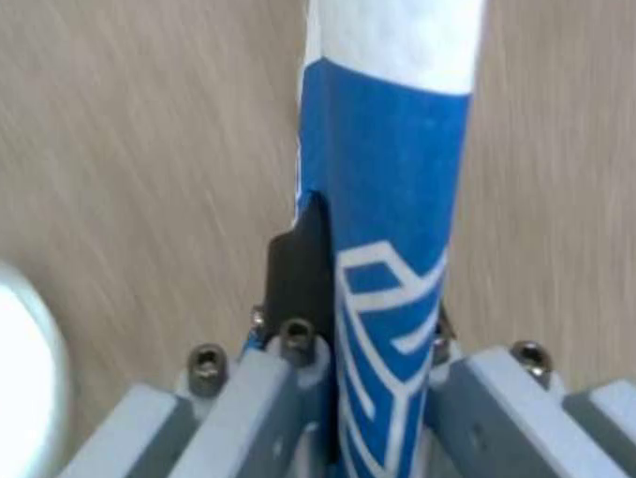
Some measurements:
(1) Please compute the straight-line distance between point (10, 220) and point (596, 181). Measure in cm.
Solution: 37
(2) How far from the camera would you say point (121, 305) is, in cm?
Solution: 27
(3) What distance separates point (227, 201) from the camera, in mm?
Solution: 284
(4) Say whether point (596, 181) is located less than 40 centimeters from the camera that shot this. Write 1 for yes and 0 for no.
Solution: 1
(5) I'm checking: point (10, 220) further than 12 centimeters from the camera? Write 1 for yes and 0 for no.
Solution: 1
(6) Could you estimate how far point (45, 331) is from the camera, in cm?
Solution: 24
